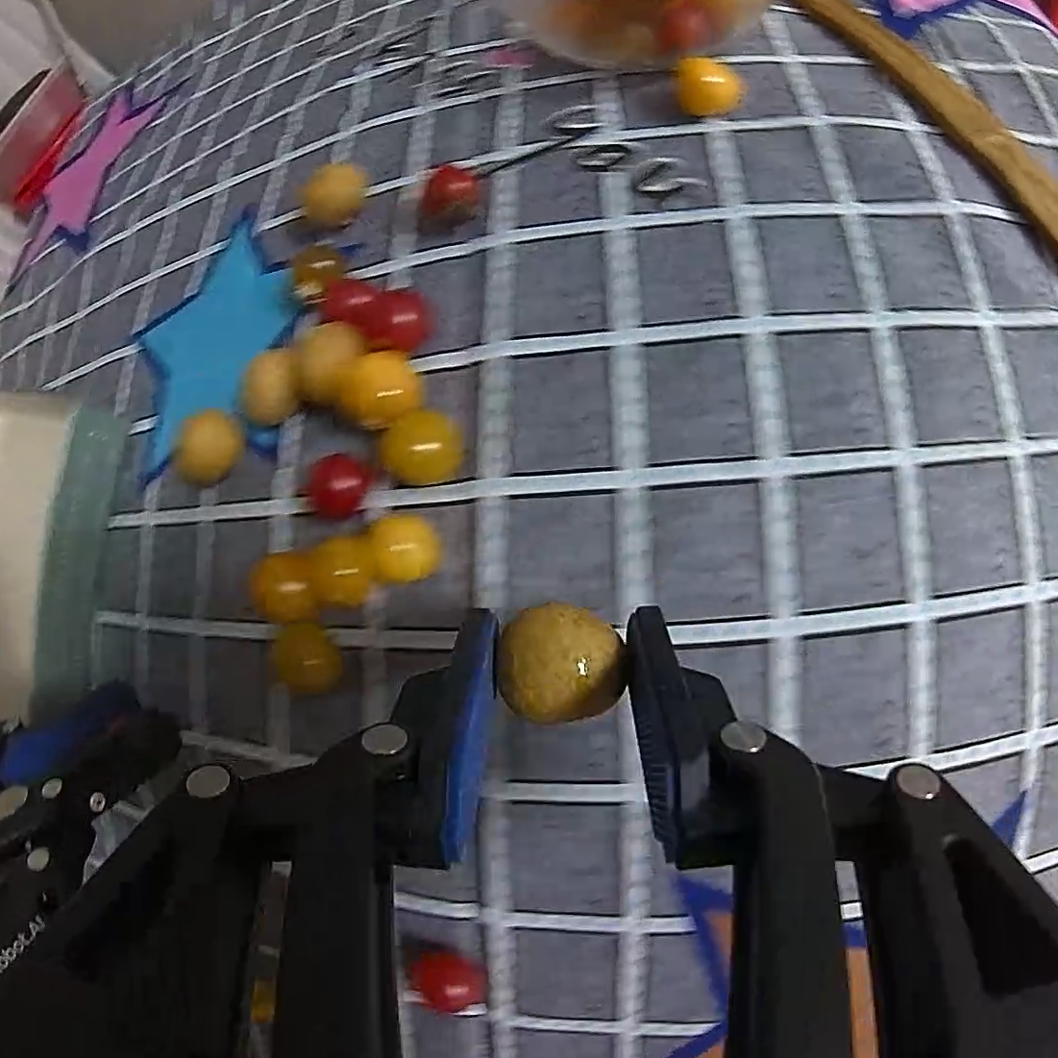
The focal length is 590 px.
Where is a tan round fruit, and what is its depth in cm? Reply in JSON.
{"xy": [560, 657], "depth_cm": 10.7}
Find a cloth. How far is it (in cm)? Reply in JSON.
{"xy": [805, 402], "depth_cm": 15.4}
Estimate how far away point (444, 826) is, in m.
0.065
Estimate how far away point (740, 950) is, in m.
0.046
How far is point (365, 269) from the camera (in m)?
0.201
